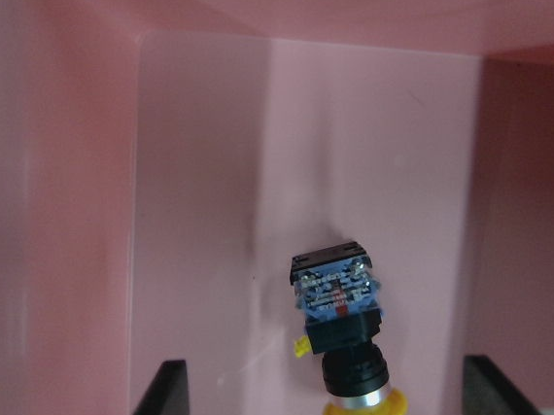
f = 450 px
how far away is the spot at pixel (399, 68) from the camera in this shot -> Roughly 20.4 cm from the viewpoint.
